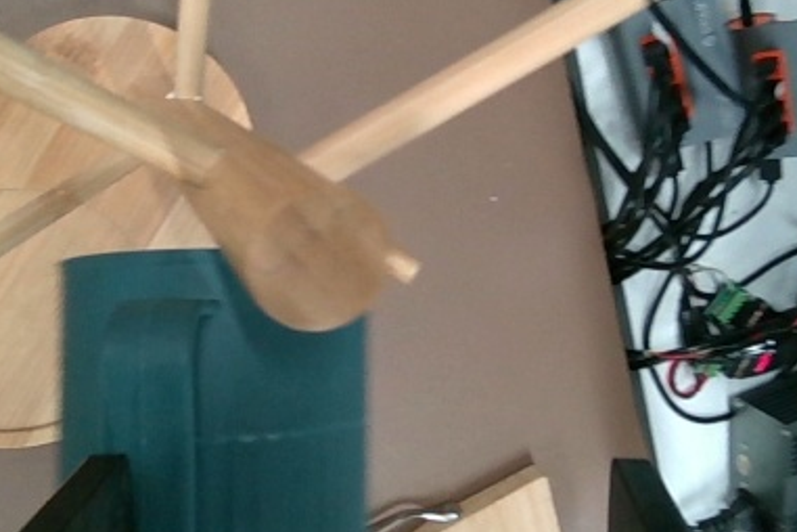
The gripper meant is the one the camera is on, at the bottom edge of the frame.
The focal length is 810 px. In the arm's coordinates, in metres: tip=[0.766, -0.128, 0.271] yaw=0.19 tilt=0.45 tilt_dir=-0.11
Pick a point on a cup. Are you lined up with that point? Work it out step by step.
Cup: at (239, 484)
Spot straight below the gripper: (361, 495)
Gap right in the image ≈ -0.026 m
Gap up in the image ≈ 0.012 m
Image right, in the arm's axes = (cos(yaw), sin(yaw)) = (cos(0.19), sin(0.19)) = (0.982, 0.189)
Image up, in the arm's axes = (-sin(yaw), cos(yaw)) = (-0.189, 0.982)
Move = gap right · image right + gap up · image up = -0.026 · (0.982, 0.189) + 0.012 · (-0.189, 0.982) = (-0.028, 0.007) m
Goal = tip + move = (0.766, -0.128) + (-0.028, 0.007) = (0.738, -0.121) m
Distance to move = √((-0.028)² + 0.007²) = 0.029 m
Lined up (within 0.02 m)? 0.029 ≥ 0.02, so no
